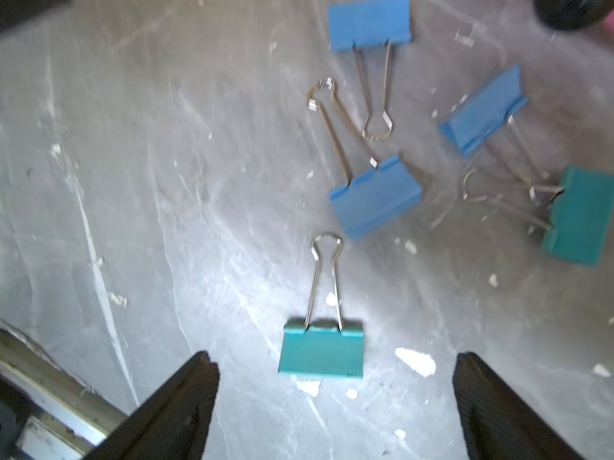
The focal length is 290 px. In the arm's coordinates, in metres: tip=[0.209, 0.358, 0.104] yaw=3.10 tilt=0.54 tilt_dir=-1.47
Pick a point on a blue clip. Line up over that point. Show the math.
Blue clip: at (500, 99)
Going straight down, the gripper lands at: (344, 294)
Offset right in the image ≈ 0.094 m
Offset up in the image ≈ 0.114 m
Image right, in the arm's axes = (cos(yaw), sin(yaw)) = (cos(3.10), sin(3.10)) = (-0.999, 0.042)
Image up, in the arm's axes = (-sin(yaw), cos(yaw)) = (-0.042, -0.999)
Move = offset right · image right + offset up · image up = 0.094 · (-0.999, 0.042) + 0.114 · (-0.042, -0.999) = (-0.099, -0.110) m
New position = tip + move = (0.209, 0.358) + (-0.099, -0.110) = (0.110, 0.248) m
Distance to move = √((-0.099)² + (-0.110)²) = 0.148 m
Lined up to begin with (within 0.02 m)? 0.148 ≥ 0.02, so no
